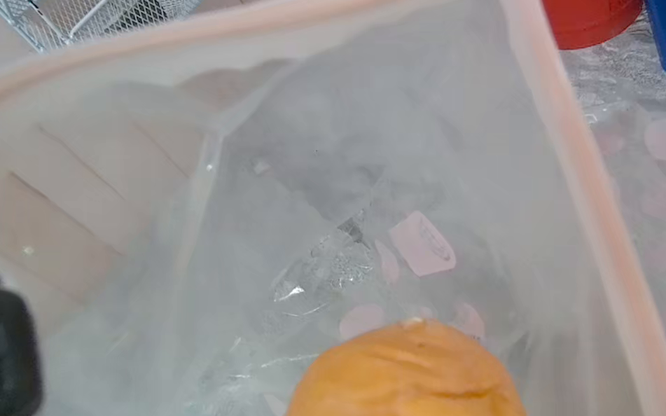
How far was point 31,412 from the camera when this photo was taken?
6.6 cm

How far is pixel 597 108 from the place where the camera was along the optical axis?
1.129ft

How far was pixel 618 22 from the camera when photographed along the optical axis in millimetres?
376

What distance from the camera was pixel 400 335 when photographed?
0.089 meters

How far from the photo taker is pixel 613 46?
0.376 metres
